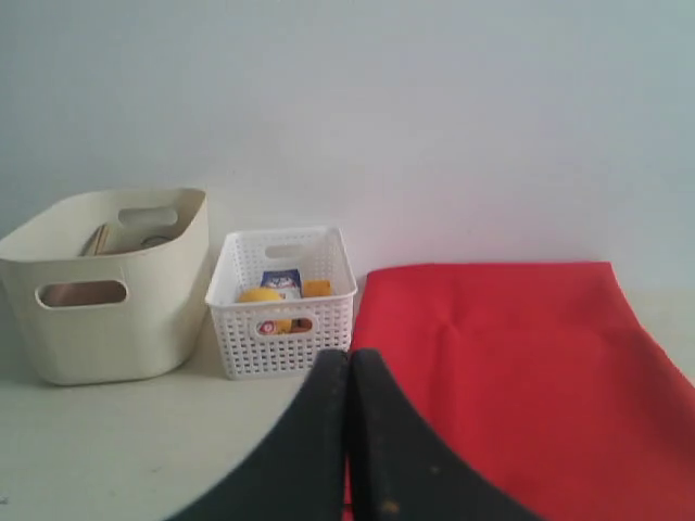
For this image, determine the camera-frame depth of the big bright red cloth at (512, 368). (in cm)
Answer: 52.7 centimetres
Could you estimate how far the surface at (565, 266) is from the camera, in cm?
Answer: 68.1 centimetres
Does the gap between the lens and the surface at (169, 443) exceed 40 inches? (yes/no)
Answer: no
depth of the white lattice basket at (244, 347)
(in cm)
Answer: 51.4 centimetres
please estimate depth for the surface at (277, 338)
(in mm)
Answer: 511 millimetres
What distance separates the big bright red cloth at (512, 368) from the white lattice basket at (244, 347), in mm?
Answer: 261 millimetres
